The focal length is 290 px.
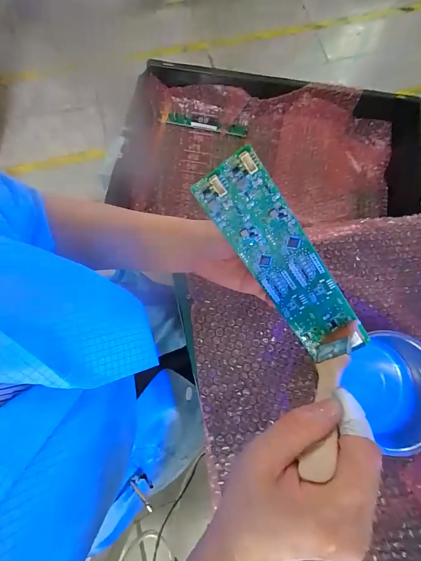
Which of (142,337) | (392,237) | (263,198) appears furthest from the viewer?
(392,237)

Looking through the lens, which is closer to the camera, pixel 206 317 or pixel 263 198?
pixel 263 198

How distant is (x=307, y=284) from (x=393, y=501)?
0.997 feet

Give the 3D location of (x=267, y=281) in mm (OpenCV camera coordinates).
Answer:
(47, 1, 239)

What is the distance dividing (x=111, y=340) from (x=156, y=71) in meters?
0.651

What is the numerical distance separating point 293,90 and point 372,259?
0.433 m

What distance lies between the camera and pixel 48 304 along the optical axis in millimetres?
198

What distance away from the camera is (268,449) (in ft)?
0.564

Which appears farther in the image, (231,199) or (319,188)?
(319,188)

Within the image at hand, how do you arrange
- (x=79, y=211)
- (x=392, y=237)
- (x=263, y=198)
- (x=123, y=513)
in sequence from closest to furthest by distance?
(x=263, y=198)
(x=79, y=211)
(x=123, y=513)
(x=392, y=237)

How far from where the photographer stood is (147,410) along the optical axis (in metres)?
0.351

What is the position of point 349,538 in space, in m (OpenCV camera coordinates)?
(0.067, 0.124, 0.137)

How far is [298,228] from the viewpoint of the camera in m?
0.218

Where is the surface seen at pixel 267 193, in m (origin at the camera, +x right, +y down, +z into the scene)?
(0.041, -0.063, 0.208)

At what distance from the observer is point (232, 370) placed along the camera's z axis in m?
0.366

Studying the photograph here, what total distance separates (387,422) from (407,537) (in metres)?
0.130

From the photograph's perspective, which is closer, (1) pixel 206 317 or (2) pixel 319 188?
(1) pixel 206 317

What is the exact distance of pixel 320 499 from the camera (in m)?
0.142

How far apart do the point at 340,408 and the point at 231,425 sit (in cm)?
21.2

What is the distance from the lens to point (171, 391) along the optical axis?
0.396 metres

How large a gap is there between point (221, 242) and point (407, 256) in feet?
0.979

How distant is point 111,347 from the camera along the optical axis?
0.717 feet

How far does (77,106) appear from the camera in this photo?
1.455 m
